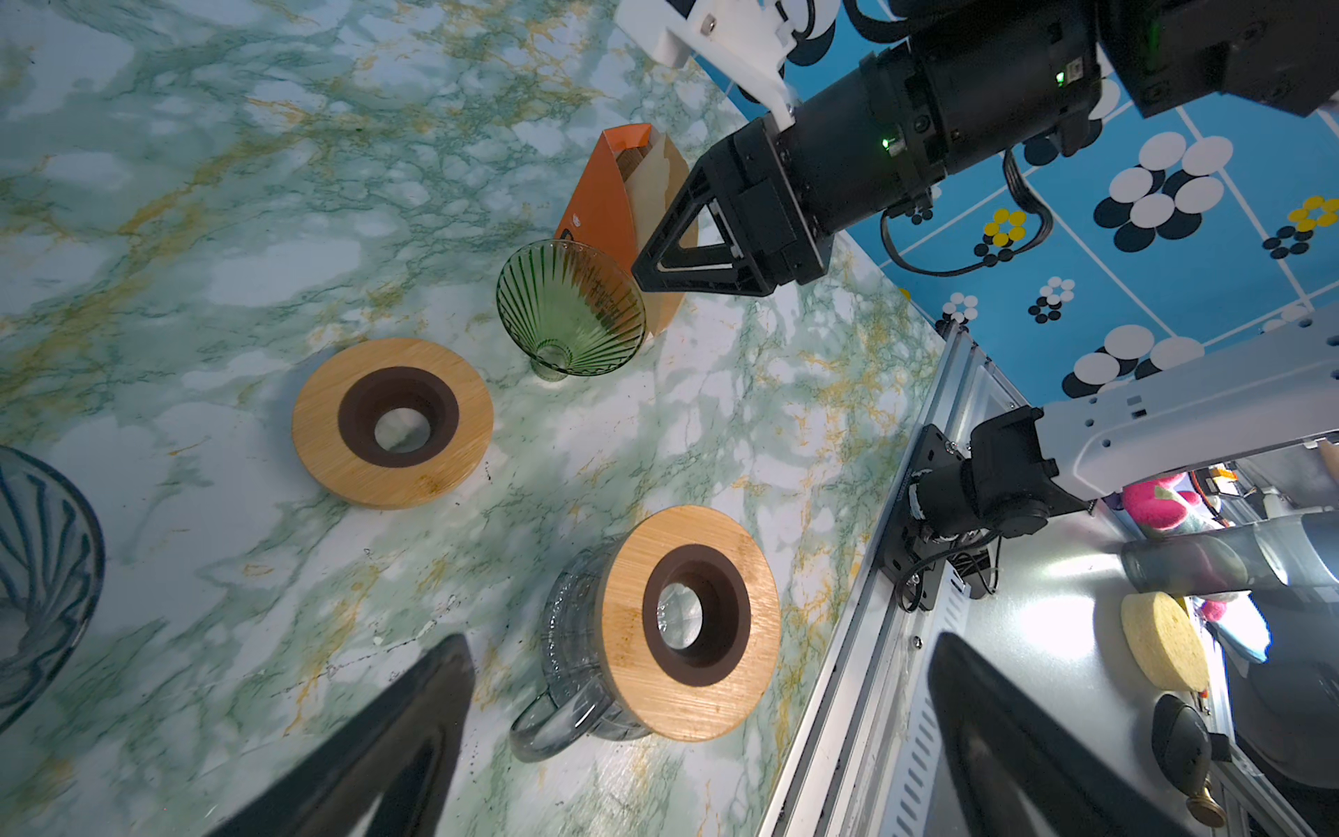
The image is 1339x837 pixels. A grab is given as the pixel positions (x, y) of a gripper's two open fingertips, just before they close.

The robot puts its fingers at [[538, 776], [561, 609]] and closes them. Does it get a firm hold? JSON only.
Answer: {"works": false, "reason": "slips"}

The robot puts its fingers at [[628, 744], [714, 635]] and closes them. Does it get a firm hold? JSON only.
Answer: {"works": false, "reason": "finger_hits_object"}

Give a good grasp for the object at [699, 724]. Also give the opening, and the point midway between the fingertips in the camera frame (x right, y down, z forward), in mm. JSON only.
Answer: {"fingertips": [[662, 767], [667, 616]], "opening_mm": 61, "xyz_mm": [-17, 141, 236]}

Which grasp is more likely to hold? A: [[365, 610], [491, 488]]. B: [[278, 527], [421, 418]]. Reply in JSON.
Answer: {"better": "B", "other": "slips"}

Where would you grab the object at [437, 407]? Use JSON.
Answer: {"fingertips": [[340, 349], [404, 443]]}

